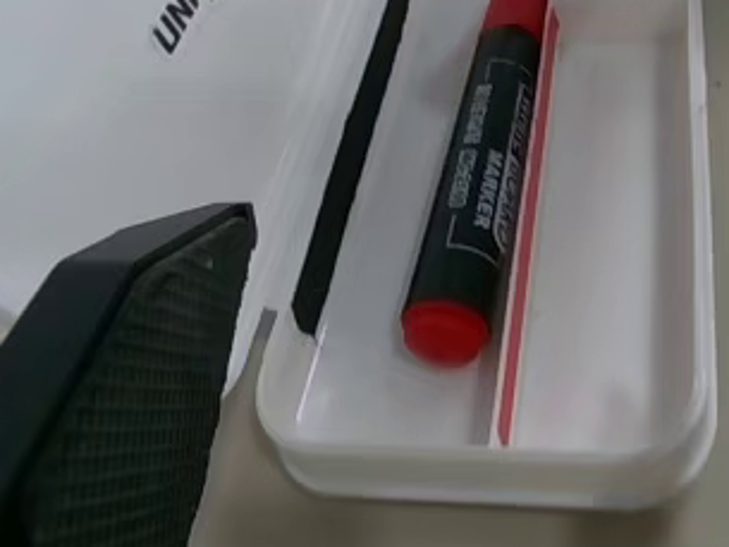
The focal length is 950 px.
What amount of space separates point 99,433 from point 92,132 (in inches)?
4.92

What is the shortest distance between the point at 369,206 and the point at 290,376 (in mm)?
52

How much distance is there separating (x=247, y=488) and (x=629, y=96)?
0.424 ft

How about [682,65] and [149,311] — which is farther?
[682,65]

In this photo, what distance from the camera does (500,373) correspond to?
0.19m

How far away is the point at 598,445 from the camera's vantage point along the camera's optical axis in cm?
17.9

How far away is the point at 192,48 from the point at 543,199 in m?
0.09

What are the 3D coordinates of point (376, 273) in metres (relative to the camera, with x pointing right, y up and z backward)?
(0.003, 0.000, -0.221)

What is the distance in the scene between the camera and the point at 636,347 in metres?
0.19

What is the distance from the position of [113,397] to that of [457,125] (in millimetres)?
165

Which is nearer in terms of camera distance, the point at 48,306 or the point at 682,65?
the point at 48,306

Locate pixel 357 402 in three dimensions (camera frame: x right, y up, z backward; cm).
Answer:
(-0.1, -2.7, -20.2)

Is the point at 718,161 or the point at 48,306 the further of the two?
the point at 718,161

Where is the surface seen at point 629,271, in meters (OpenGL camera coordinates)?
(0.057, 0.000, -0.200)

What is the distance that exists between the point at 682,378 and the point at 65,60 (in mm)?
131

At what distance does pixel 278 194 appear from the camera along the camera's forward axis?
0.21 metres

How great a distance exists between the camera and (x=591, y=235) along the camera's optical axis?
8.22 inches

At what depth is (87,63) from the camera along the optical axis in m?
0.19

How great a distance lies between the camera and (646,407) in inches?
7.09

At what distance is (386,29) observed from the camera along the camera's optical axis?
26.2 cm

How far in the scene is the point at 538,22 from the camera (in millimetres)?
248
